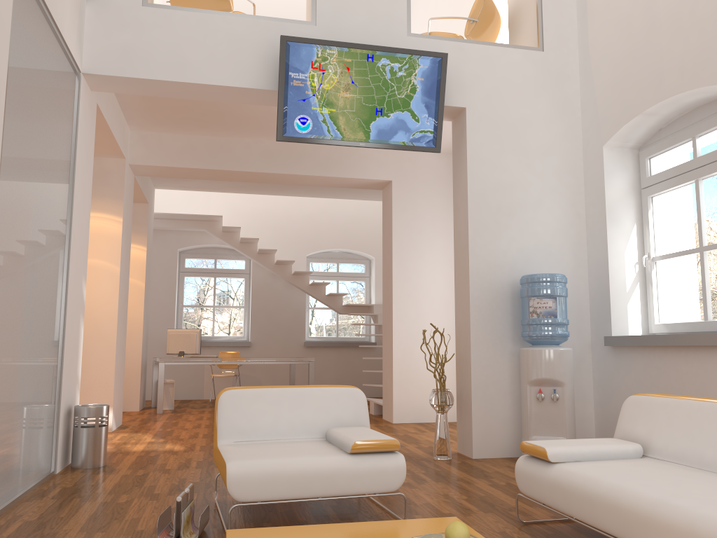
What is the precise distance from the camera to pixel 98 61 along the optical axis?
4.83m

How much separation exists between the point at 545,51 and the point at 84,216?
428 centimetres

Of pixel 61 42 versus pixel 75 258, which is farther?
pixel 75 258

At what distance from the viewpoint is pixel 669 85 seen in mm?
4558

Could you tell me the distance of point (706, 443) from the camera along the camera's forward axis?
2.77 meters

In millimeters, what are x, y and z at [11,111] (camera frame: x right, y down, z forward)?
(-1862, -844, 3333)

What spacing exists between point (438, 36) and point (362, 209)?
21.1 ft

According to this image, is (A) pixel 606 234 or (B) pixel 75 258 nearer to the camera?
(B) pixel 75 258

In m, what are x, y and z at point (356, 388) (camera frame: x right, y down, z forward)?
(-0.01, 0.74, 3.87)

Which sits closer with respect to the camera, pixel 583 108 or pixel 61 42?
pixel 61 42

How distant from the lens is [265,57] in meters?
5.12

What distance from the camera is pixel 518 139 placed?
5517 millimetres

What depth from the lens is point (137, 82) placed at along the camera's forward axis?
16.3 feet

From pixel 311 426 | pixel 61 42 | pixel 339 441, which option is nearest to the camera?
pixel 339 441

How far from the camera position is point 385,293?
7.99 m

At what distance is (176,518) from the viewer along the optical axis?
2852 millimetres

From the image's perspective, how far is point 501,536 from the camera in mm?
2969

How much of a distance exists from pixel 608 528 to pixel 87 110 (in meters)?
4.68

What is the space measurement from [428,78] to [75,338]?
139 inches

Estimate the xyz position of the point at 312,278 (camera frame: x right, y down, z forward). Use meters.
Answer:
(-0.87, 0.18, 11.79)

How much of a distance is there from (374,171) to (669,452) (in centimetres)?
543

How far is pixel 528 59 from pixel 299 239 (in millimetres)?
6566

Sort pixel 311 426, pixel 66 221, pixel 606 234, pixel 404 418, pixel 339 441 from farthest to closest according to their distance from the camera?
pixel 404 418, pixel 606 234, pixel 66 221, pixel 311 426, pixel 339 441
